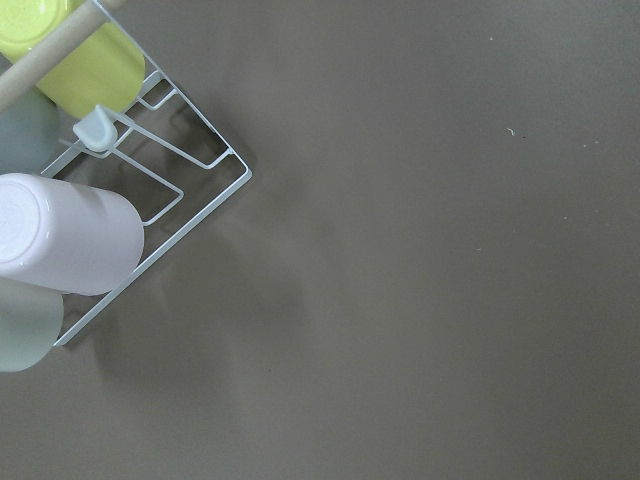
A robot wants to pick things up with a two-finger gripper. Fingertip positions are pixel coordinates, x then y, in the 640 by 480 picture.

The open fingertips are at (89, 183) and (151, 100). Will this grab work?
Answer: Yes

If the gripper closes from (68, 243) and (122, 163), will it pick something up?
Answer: No

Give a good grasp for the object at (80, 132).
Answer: [[106, 93], [161, 179]]

